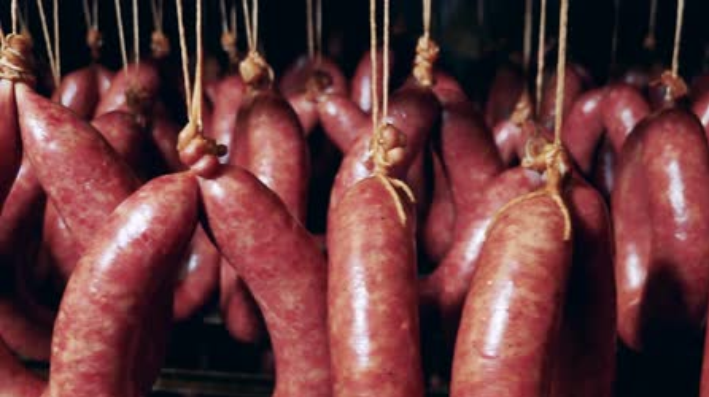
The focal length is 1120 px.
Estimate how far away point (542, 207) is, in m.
0.450
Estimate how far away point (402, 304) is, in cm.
45.0
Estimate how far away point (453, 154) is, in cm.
60.3
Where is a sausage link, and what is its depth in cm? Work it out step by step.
Location: (274, 169)
Endpoints: (242, 340), (277, 96)
Apparent span = sqrt((277 - 242)^2 + (340 - 96)^2) = 246 px
Physical span ≈ 12.8 cm
Distance from the camera = focal length * physical span / apparent span = 1120 * 12.8 / 246 = 58.3 cm
